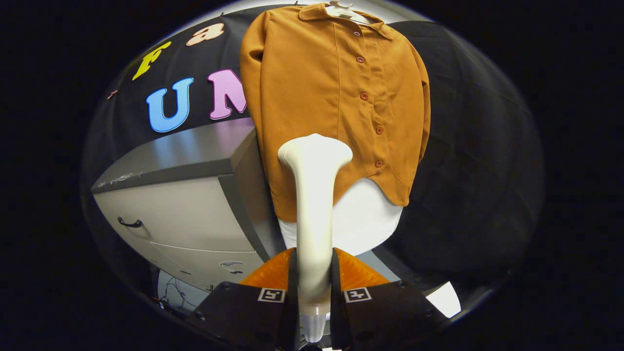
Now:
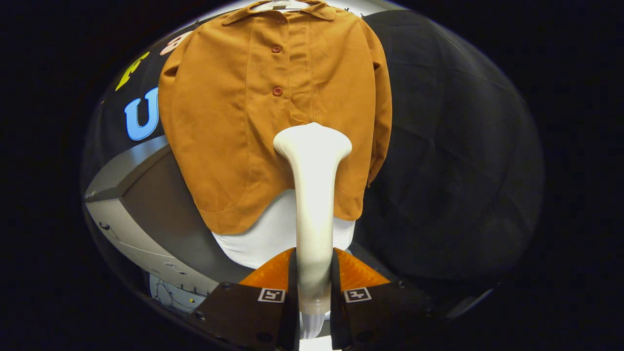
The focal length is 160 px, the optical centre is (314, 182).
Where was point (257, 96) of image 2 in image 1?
[348, 97]
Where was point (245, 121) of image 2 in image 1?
[339, 117]
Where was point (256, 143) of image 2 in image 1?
[347, 137]
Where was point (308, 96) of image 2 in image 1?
[384, 104]
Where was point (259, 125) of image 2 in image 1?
[351, 122]
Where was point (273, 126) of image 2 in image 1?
[363, 124]
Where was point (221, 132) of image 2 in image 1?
[317, 124]
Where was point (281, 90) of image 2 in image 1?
[367, 96]
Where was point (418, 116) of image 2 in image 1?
[440, 123]
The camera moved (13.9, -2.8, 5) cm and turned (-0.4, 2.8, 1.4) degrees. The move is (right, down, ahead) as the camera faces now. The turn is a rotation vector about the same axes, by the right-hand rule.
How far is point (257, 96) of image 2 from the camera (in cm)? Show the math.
Match in image 1: (348, 97)
Lens distortion: too large to triangulate
Depth by eye ≈ 20.7 cm
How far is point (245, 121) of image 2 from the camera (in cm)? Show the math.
Match in image 1: (339, 117)
Lens distortion: too large to triangulate
Depth by eye ≈ 22.1 cm
